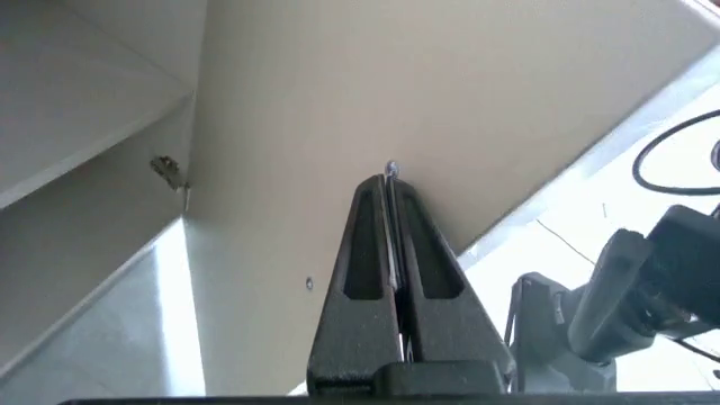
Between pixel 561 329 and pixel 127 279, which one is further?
pixel 127 279

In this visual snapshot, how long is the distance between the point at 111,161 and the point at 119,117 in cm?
28.4

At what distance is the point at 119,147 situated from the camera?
60.9 centimetres

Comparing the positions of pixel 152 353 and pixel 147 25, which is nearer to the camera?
pixel 147 25

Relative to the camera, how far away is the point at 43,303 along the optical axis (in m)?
0.517

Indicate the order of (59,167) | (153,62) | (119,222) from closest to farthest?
(59,167), (153,62), (119,222)

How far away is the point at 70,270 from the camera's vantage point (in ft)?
1.818

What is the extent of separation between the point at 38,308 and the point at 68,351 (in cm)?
11.3

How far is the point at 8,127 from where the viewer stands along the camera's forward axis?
0.353 m

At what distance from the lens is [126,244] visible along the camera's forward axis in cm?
61.2

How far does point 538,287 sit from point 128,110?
528 millimetres

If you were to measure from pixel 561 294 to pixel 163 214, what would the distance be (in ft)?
2.105

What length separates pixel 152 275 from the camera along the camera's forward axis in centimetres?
69.5

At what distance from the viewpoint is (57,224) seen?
0.578 m

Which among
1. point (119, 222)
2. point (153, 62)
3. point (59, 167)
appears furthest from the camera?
point (119, 222)

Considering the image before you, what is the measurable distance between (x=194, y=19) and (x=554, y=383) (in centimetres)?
56.2

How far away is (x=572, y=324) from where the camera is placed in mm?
396

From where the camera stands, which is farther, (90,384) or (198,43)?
(90,384)

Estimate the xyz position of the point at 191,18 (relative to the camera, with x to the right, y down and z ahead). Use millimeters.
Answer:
(-188, -211, 409)

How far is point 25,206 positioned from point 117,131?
31.9 centimetres

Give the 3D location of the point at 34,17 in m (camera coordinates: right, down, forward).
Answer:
(-0.394, -0.229, 0.441)

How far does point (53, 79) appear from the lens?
1.331 feet

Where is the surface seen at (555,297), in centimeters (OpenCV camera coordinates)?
(23.0, 10.7, 42.9)
